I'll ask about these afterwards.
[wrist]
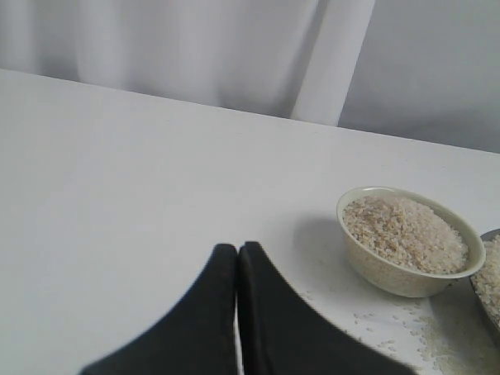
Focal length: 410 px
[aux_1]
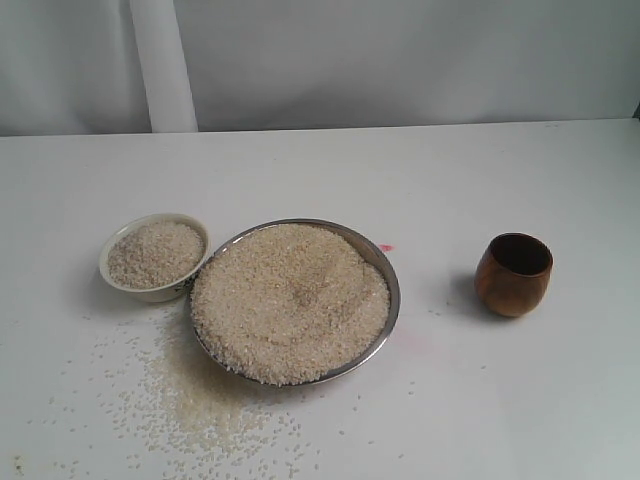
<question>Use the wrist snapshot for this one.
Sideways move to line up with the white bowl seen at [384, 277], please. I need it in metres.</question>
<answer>Right: 0.125 metres.</answer>
